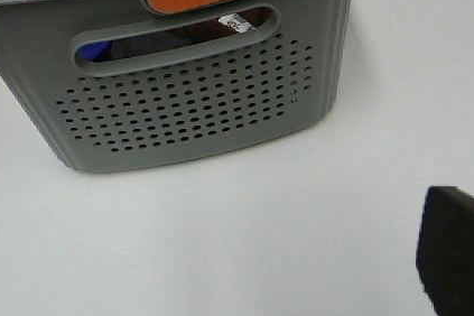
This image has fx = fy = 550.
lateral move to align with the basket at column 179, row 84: Left 0.3 inches.
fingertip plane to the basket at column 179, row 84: 8.9 inches.
